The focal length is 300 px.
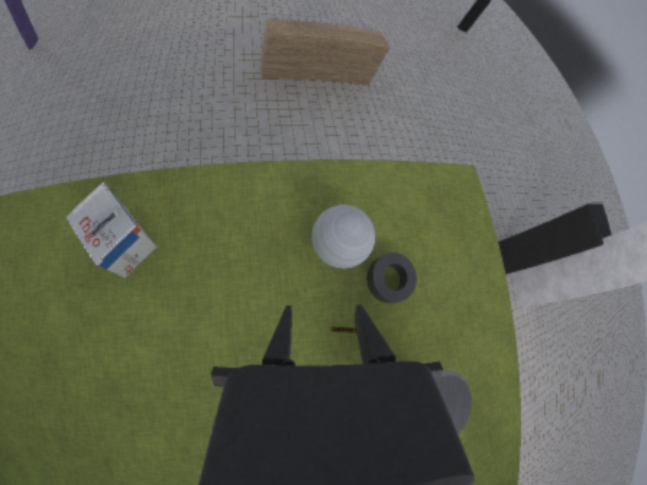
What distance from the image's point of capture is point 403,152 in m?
1.530

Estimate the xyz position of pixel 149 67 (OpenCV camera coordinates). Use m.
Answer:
(-0.971, -0.997, 1.278)

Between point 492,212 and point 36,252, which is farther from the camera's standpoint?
point 492,212

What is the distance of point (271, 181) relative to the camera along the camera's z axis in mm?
345

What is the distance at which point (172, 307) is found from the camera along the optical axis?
278mm

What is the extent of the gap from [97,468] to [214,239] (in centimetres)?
31.5

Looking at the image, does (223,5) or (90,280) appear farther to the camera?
(223,5)

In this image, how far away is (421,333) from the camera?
1.131 ft

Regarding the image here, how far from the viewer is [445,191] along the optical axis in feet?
1.361

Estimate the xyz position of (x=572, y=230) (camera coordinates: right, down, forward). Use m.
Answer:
(1.174, -0.051, 1.060)

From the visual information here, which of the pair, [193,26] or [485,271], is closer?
[485,271]

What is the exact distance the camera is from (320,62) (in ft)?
4.551

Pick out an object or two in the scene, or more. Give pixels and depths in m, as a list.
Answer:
- ball [343,236]: 0.280 m
- bolt [104,222]: 0.208 m

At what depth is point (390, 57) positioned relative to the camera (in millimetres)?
1773

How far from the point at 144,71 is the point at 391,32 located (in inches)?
71.06

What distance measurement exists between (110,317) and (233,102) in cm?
136.7

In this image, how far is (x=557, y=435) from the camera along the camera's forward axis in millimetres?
1360

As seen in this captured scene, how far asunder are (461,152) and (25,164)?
251.8 centimetres
